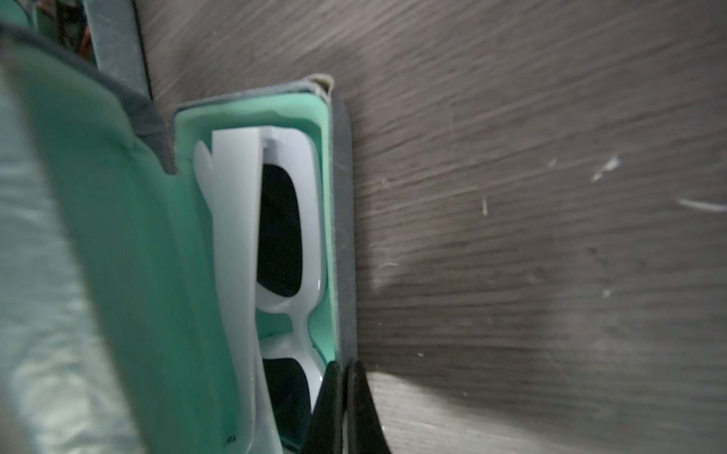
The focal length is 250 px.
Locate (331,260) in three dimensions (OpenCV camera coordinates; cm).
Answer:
(-0.7, 0.9, 7.7)

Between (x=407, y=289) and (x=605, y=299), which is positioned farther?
(x=407, y=289)

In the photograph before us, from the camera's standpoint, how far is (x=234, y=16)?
0.091m

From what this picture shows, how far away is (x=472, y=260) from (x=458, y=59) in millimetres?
51

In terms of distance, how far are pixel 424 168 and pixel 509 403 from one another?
0.240ft

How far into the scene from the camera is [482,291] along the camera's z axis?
0.076 metres

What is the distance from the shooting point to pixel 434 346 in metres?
0.087

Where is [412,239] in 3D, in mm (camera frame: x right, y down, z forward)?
(19, 3, 81)

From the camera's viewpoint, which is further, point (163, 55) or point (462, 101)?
point (163, 55)

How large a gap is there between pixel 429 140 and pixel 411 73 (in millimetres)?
18

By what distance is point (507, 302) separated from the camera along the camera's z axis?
7.3cm

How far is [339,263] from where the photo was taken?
0.078 m

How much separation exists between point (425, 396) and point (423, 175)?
0.244 ft

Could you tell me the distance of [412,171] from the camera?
0.076 m

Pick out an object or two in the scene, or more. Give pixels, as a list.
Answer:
- glasses case (344,236)

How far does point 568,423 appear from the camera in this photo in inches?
2.87

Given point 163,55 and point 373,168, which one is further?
point 163,55

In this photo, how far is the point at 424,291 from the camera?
0.084 meters
